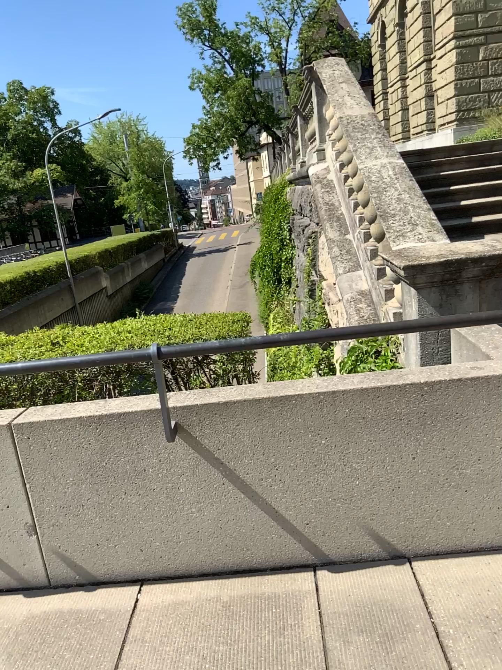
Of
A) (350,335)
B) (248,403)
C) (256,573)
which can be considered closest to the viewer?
(350,335)

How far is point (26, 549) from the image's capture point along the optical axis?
7.81 ft

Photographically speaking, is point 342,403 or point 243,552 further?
point 243,552

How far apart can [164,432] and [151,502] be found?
0.33 m

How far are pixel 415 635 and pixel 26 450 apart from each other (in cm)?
163

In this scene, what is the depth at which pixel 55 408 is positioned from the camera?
223 cm

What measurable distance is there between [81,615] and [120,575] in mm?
227

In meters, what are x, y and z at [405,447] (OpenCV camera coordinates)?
(0.63, 0.48, 2.25)

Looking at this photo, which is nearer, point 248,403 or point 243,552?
point 248,403

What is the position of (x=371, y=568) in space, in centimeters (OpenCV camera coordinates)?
(50, 99, 229)

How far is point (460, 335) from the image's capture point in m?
2.55

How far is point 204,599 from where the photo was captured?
7.29ft

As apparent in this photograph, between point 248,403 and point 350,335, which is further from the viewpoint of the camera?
point 248,403

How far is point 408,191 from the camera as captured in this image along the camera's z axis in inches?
147

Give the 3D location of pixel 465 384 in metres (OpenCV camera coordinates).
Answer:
(0.85, 0.22, 2.19)

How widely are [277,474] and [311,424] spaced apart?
256mm

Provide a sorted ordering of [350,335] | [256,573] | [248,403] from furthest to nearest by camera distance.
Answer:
[256,573] > [248,403] > [350,335]

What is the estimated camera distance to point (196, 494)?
90.7 inches

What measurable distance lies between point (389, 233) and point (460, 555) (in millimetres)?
1942

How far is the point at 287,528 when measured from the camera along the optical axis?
7.69ft

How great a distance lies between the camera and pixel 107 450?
2.26 metres

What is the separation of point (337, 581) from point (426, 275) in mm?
1594

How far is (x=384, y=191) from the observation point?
12.3 ft
